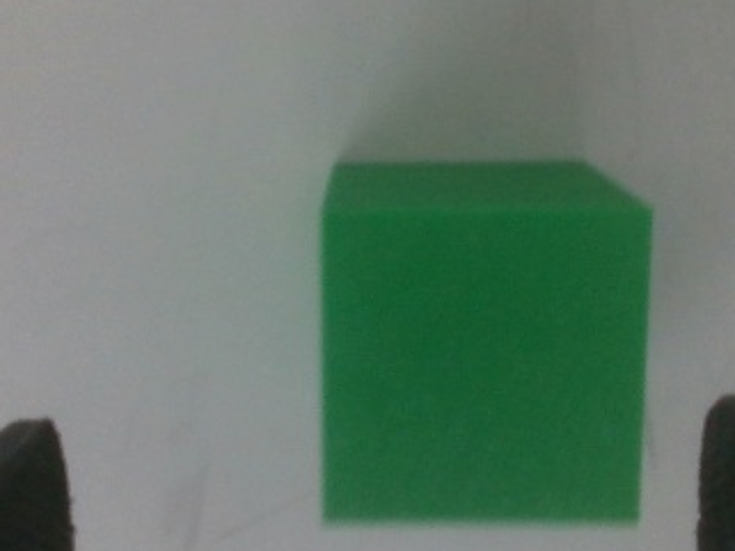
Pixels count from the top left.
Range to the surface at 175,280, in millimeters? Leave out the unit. 202
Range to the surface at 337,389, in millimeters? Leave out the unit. 157
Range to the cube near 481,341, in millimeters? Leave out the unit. 155
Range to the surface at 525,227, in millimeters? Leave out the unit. 151
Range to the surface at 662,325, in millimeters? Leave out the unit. 206
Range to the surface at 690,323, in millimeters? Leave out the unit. 205
